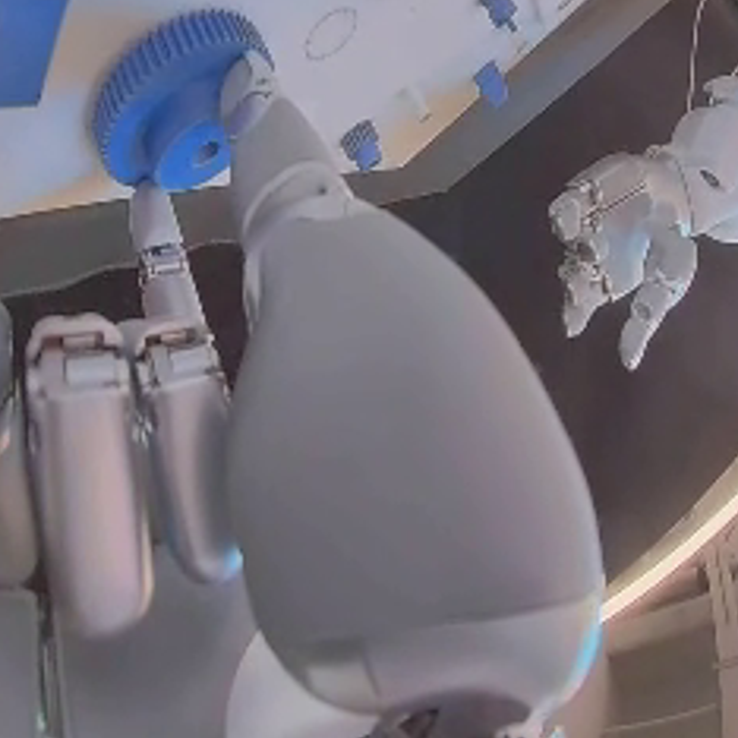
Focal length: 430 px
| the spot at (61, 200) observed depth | 0.120 m |
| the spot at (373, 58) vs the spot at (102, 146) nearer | The spot at (102, 146) |
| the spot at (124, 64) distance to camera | 0.086 m |
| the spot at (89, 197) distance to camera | 0.131 m |
